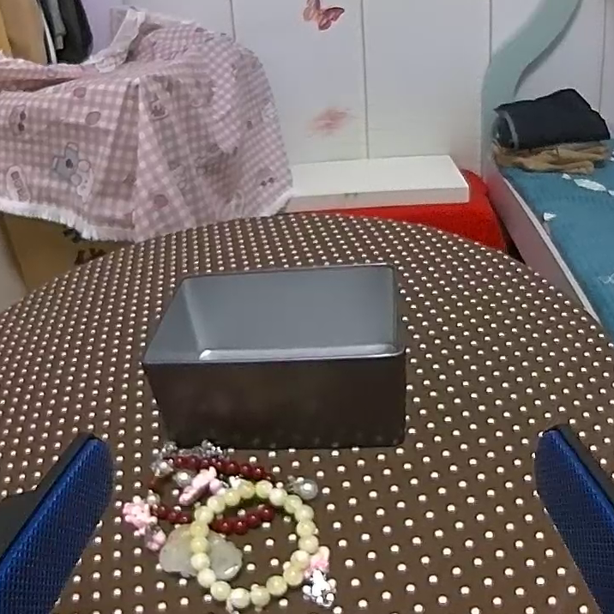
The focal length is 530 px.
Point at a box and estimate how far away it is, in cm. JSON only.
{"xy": [310, 329], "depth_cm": 37.4}
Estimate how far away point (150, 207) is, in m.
0.956
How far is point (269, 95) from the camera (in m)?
1.508
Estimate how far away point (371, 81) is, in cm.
158.6
